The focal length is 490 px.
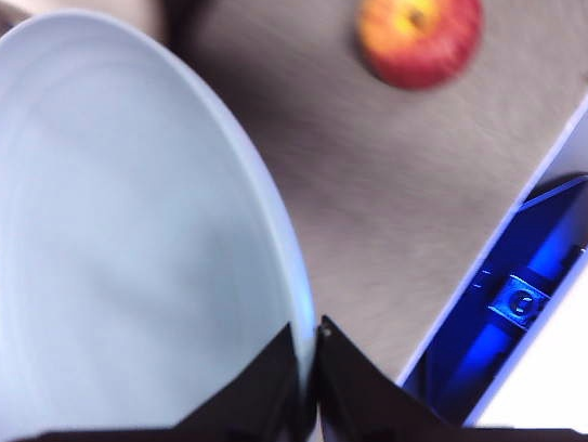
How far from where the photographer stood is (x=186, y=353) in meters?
0.182

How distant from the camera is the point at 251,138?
14.18 inches

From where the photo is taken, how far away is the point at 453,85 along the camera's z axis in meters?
0.324

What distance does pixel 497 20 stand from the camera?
1.060 ft

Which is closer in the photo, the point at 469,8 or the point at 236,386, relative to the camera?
the point at 236,386

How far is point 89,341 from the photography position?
210 mm

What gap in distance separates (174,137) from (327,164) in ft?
0.615

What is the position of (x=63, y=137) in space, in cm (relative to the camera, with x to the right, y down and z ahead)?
(-9.1, -3.3, 20.0)

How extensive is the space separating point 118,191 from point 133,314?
0.162ft

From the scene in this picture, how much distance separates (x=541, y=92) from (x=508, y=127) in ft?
0.094

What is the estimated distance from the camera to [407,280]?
32.2 centimetres

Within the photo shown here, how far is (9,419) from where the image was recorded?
0.704 ft

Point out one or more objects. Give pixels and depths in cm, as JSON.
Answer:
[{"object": "apple", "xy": [420, 25], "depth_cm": 29.2}, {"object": "blue plate", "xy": [108, 245], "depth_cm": 20.1}]

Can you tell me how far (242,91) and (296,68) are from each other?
0.142 feet

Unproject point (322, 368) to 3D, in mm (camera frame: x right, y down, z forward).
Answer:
(6, 31, 103)

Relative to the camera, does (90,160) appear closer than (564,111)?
Yes

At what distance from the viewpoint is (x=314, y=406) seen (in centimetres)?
11.5

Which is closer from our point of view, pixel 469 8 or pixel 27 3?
pixel 469 8
